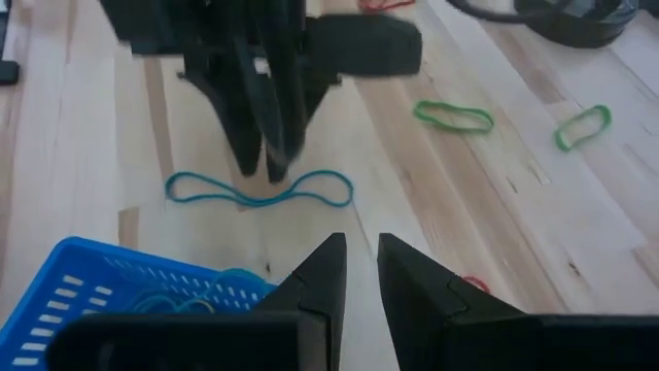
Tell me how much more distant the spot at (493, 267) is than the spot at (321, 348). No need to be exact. 20 centimeters more distance.
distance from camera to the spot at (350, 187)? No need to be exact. The spot at (350, 187) sits about 28 centimeters away.
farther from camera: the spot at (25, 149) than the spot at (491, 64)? no
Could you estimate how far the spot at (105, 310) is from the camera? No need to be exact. Maybe 22 centimeters.
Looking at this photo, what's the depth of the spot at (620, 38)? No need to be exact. The camera is 39 centimeters from the spot at (620, 38).
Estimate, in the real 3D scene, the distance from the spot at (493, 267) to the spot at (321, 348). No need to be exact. It's about 24 centimeters.
